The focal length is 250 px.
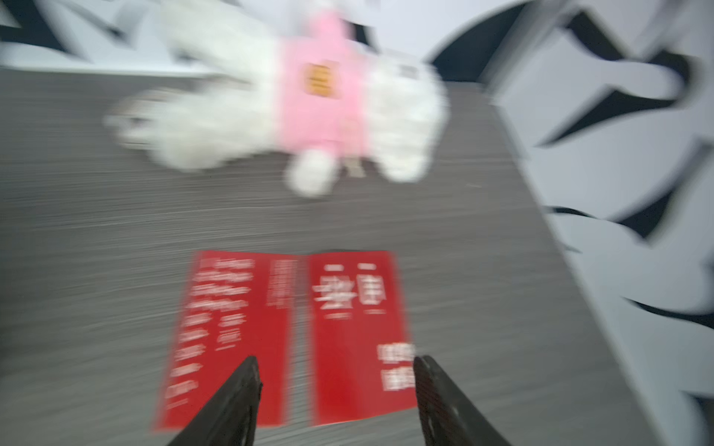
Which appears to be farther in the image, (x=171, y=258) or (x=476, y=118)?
(x=476, y=118)

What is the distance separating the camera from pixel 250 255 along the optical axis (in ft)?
0.86

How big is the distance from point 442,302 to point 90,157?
0.43 meters

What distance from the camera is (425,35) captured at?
38.5 cm

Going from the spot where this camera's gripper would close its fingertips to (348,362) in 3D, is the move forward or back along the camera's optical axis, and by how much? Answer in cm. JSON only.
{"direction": "forward", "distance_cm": 13.5}

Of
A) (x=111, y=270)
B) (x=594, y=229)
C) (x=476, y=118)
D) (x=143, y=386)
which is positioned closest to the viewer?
(x=143, y=386)

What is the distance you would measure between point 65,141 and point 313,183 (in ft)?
0.98

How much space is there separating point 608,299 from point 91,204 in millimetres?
590

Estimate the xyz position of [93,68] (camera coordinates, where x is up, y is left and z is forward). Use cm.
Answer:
(21.0, 36.1, 35.8)

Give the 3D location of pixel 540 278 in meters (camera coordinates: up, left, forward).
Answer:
(-0.059, -0.229, 0.293)

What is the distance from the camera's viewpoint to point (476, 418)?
64mm

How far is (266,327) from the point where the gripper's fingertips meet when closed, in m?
0.16

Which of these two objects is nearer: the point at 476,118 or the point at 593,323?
the point at 593,323

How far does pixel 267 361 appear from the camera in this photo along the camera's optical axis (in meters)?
0.22

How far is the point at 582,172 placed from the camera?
37.2 centimetres

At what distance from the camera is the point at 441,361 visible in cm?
24.1

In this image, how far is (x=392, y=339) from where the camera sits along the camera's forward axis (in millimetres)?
243

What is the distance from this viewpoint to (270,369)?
220 millimetres

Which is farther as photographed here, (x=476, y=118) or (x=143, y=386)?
(x=476, y=118)

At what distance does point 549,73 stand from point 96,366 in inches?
26.09

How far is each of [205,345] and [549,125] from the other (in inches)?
21.69

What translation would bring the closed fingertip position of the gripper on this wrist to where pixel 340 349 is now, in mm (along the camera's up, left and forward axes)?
(-59, 6, 139)

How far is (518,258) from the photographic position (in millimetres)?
300

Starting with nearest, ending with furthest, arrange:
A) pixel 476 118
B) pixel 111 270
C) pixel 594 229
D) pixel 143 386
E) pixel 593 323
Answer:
pixel 143 386 → pixel 111 270 → pixel 593 323 → pixel 594 229 → pixel 476 118

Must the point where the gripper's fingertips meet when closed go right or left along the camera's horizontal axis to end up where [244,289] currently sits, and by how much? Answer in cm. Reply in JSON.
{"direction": "left", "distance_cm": 10.0}

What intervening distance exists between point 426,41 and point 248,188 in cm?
34.6

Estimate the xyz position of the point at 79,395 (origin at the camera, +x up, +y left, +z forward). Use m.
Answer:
(-0.127, 0.211, 0.198)
